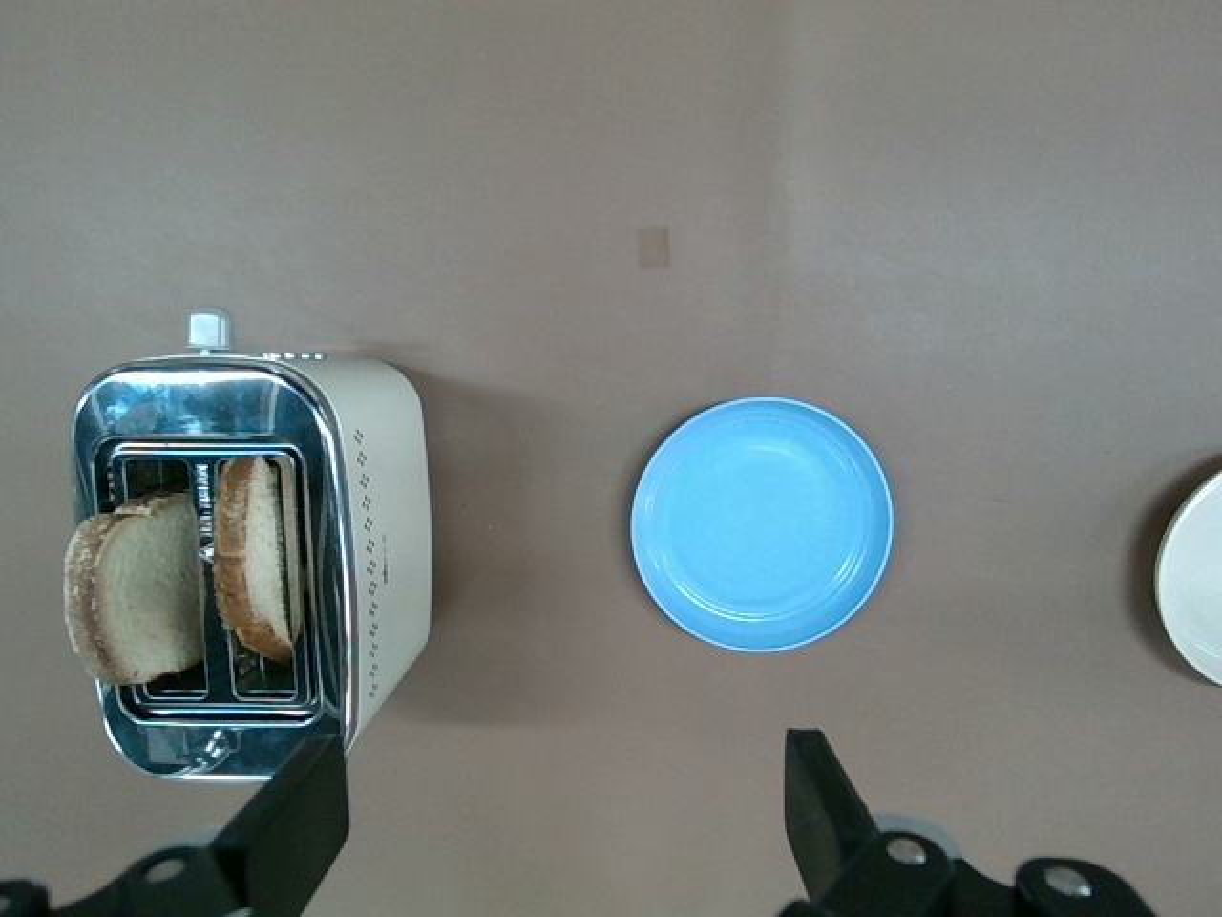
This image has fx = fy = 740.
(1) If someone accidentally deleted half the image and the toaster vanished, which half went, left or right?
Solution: left
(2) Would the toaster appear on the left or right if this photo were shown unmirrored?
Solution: left
